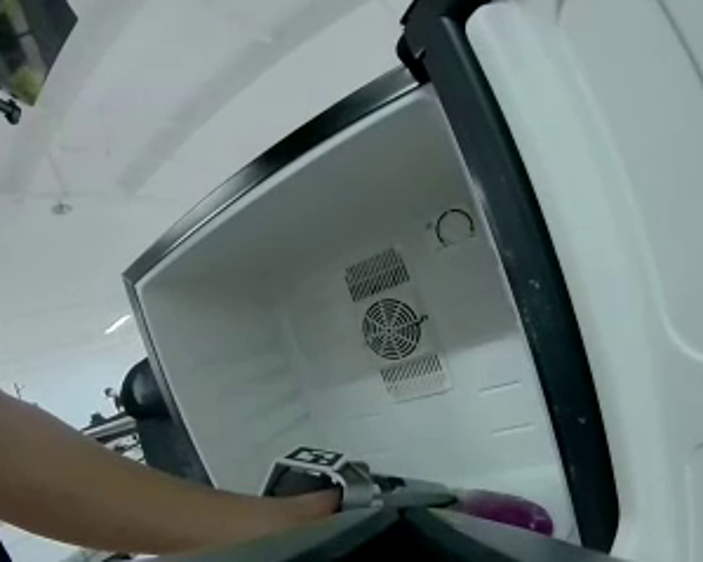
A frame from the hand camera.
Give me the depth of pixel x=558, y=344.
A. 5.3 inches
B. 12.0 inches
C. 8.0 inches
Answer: A. 5.3 inches
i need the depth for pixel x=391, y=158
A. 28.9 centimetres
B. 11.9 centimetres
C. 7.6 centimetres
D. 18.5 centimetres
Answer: A. 28.9 centimetres
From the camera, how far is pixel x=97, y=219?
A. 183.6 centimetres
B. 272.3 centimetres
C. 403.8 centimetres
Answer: C. 403.8 centimetres
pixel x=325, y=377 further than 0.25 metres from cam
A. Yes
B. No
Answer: A. Yes
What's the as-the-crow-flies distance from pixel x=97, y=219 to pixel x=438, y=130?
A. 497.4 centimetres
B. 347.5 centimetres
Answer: A. 497.4 centimetres
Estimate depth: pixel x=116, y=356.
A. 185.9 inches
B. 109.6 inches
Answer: A. 185.9 inches
